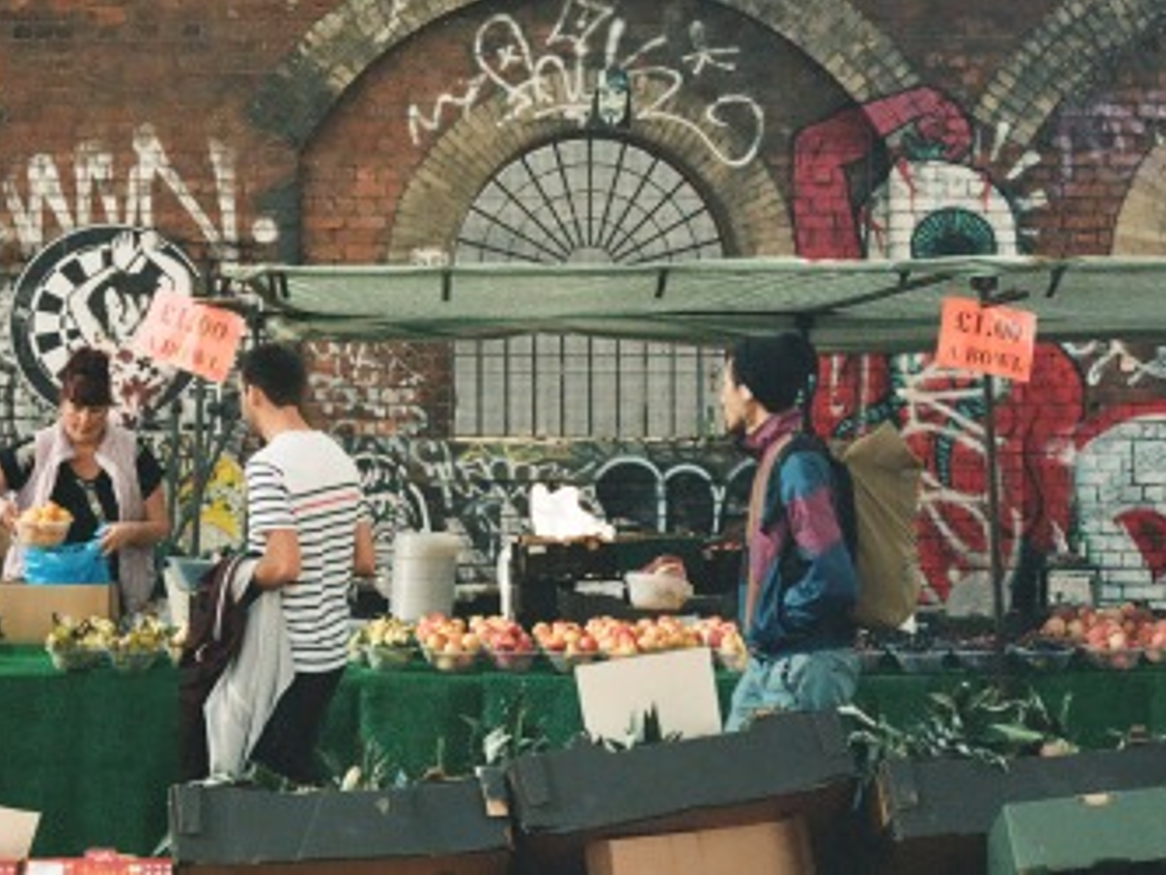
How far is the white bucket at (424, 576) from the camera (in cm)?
1051.6
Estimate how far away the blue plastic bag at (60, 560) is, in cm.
1010.2
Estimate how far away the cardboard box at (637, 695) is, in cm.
625.0
